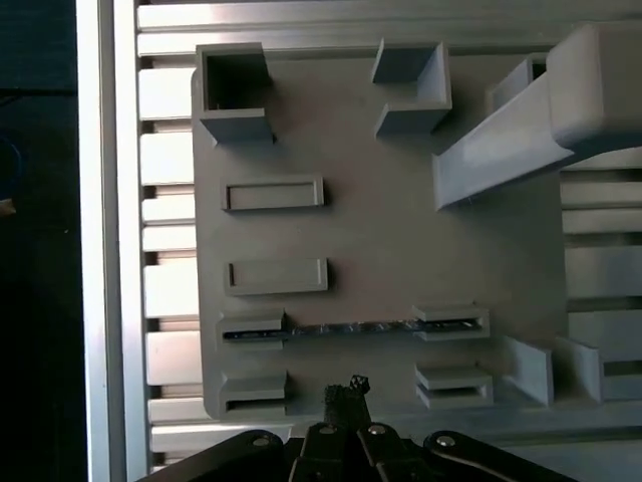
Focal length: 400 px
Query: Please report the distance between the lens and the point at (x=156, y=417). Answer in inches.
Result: Close to 9.2 in.
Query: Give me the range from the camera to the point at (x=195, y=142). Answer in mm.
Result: I'd say 232 mm.
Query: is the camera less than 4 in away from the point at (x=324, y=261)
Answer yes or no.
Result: No
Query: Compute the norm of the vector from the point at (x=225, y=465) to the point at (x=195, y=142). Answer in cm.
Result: Straight line: 18.7 cm.
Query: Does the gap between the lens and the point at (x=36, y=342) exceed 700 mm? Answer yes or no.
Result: Yes
